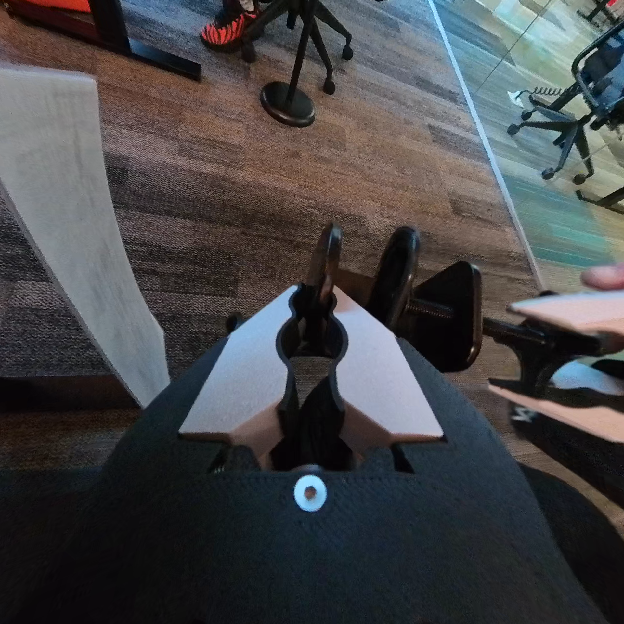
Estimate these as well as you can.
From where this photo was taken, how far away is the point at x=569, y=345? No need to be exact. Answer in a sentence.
From the viewpoint of this photo, the point at x=569, y=345 is 5 inches away.

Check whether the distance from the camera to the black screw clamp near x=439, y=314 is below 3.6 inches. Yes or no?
No.

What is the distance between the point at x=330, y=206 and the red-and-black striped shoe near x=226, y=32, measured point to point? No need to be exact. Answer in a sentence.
The actual distance between the point at x=330, y=206 and the red-and-black striped shoe near x=226, y=32 is close to 34 inches.

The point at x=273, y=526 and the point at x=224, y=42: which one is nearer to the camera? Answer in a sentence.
Measured from the camera, the closer of the point at x=273, y=526 and the point at x=224, y=42 is the point at x=273, y=526.

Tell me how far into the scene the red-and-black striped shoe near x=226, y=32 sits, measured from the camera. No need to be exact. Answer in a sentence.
Along the camera's viewing axis, the red-and-black striped shoe near x=226, y=32 is 43 inches out.

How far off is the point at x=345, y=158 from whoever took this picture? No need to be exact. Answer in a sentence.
The range from the camera to the point at x=345, y=158 is 46 inches.

